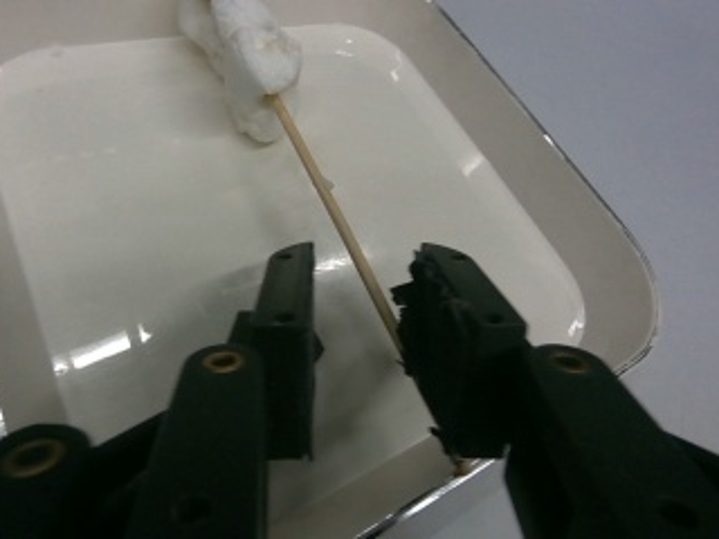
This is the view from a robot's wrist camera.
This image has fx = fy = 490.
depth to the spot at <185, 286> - 10.6 centimeters.
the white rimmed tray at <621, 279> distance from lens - 13.4 centimeters.
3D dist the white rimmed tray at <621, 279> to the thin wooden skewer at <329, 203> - 8.1 centimeters.
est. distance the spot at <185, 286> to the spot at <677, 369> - 13.7 centimeters.
